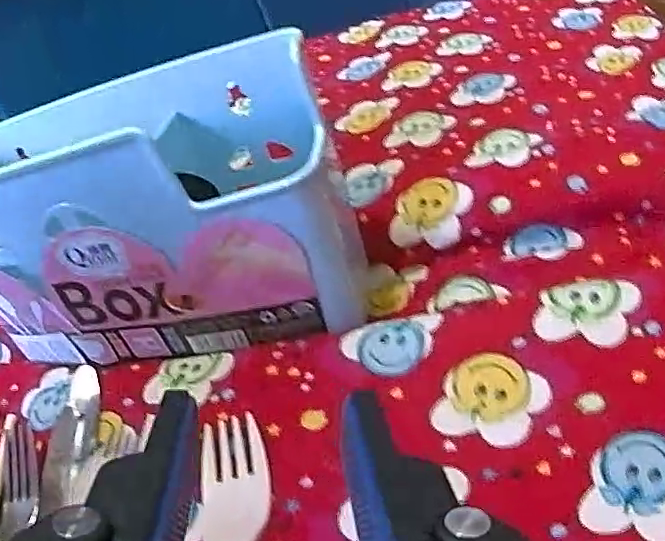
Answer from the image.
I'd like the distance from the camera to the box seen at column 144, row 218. 8.6in
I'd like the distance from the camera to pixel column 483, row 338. 8.5in
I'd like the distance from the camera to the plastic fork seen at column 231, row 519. 7.6in
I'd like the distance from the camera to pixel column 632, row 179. 10.0in
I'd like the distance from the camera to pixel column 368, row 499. 3.8in
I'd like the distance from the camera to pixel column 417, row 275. 11.2in
